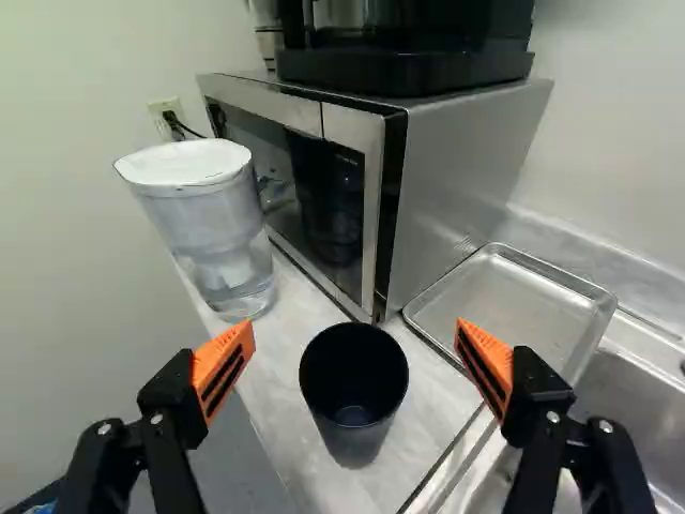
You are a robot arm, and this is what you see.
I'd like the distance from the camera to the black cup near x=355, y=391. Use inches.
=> 12.1 inches.
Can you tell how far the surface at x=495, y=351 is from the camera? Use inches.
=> 5.4 inches.
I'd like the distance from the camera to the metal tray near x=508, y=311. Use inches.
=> 17.4 inches.
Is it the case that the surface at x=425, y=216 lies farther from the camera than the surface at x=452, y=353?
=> Nope.
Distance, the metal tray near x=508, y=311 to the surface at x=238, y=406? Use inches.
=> 42.8 inches.
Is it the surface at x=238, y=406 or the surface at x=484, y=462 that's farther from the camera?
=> The surface at x=238, y=406.
